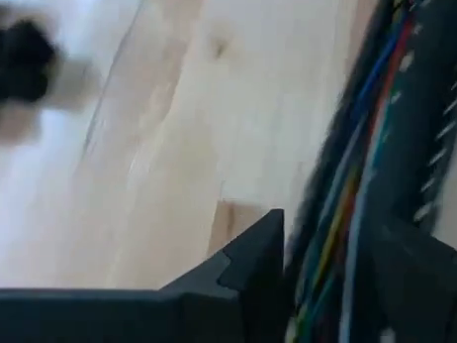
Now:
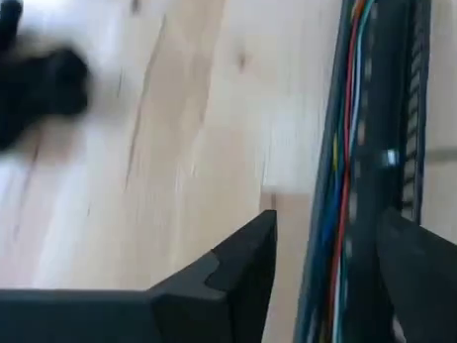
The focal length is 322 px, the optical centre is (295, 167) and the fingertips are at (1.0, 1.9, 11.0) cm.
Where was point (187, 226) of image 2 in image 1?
[134, 232]
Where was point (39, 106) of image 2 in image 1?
out of view
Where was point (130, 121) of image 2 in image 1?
[90, 108]
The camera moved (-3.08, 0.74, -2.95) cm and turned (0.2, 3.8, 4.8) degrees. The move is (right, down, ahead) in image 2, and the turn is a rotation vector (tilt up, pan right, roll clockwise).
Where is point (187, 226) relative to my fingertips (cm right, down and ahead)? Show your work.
In image 1: (134, 232)
Lens distortion: small
Without the rotation = (134, 232) rotated by (-0.2, -3.8, -4.8) degrees = (113, 250)
Parallax in x = 113 - 187 = -74 px
Pixels from centre = 113 - 295 = -182 px
Depth = (focal length × move right - pixels from centre × move ahead) / parallax = (322 × (-3.08) - (-182) × (-2.95)) / (-74) = (-991.76 - 536.9) / (-74) = -1528.66 / (-74) = 20.7 cm
Right of the camera = (x - centre x) × depth / focal length = (187 - 295) × 20.7 / 322 = -6.9 cm
Down from the camera = (y - centre y) × depth / focal length = (226 - 167) × 20.7 / 322 = 3.8 cm
Offset = (right, down, depth) - fingertips = (-6.9, 3.8, 20.7) - (1.0, 1.9, 11.0) = (-7.9, 1.9, 9.7) cm
Between the fingers? no
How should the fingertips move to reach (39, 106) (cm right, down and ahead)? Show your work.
In image 1: out of view, so can't triangulate
Estimated depth ≈ 21.1 cm
Right of the camera ≈ -17.1 cm
Down from the camera ≈ -4.1 cm
Offset = (right, down, depth) - fingertips = (-17.1, -4.1, 21.1) - (1.0, 1.9, 11.0) = (-18.1, -6.0, 10.1) cm
Between the fingers? no
